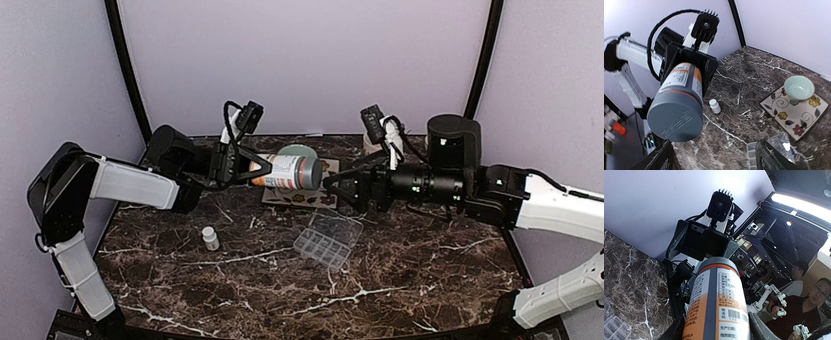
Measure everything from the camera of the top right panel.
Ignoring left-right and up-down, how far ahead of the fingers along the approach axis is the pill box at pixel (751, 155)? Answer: 13.4 centimetres
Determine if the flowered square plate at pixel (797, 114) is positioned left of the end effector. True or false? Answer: false
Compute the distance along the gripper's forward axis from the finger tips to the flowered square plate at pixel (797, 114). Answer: 21.2 centimetres
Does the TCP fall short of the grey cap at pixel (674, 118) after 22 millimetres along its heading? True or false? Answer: false
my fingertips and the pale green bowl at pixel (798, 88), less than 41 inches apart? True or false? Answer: true
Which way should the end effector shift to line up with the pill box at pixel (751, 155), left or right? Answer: right
